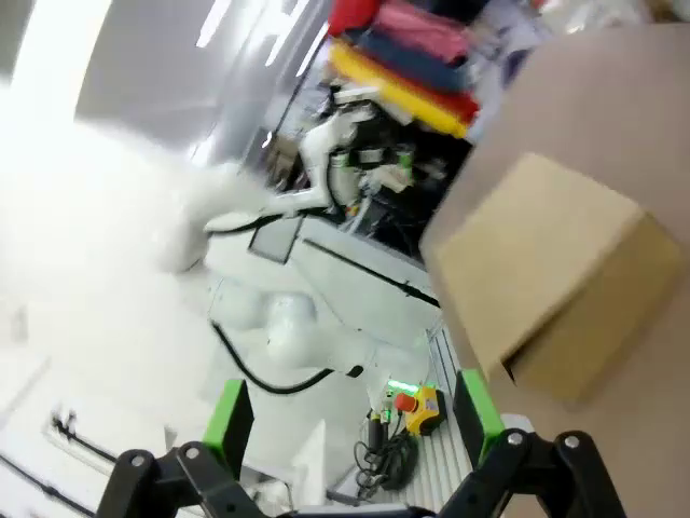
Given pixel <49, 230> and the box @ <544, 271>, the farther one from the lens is pixel <49, 230>.
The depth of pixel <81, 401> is 1910 millimeters.
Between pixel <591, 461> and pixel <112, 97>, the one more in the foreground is pixel <591, 461>.
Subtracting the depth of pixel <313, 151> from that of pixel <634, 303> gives -479 millimeters.
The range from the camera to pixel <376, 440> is 945 millimeters.
